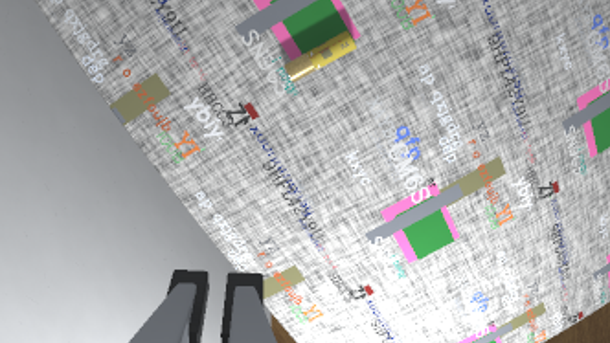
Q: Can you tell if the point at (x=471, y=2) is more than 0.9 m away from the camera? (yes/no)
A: no
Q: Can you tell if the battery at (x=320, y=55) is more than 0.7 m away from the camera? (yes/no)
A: no
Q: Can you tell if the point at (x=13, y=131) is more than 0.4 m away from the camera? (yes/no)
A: yes
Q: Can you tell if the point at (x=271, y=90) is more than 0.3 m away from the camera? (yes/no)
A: yes
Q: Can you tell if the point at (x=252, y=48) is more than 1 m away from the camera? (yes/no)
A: no
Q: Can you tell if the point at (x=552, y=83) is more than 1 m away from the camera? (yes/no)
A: no
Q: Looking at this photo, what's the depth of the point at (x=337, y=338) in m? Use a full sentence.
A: The distance between the lens and the point at (x=337, y=338) is 0.559 m.
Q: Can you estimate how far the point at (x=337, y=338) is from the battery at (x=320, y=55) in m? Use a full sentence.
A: The 3D distance between the battery at (x=320, y=55) and the point at (x=337, y=338) comes to 0.359 m.
